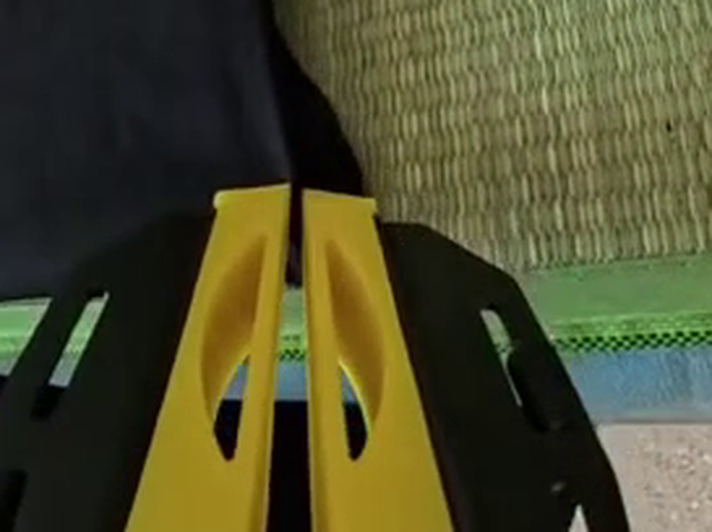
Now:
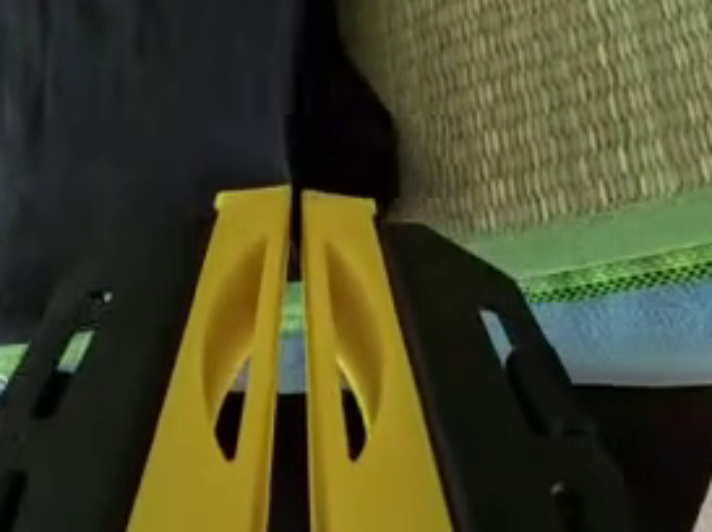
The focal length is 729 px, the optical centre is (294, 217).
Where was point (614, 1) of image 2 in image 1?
[563, 43]
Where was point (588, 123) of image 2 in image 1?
[522, 172]
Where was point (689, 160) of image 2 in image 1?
[630, 226]
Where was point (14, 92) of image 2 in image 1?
out of view
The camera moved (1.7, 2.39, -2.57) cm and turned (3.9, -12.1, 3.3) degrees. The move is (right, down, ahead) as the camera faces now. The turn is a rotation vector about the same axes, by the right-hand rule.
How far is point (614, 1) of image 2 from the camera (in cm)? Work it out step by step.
Match in image 1: (563, 43)
Lens distortion: too large to triangulate
Estimated depth ≈ 20.9 cm
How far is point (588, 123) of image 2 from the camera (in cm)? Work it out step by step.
Match in image 1: (522, 172)
Lens distortion: too large to triangulate
Estimated depth ≈ 21.4 cm
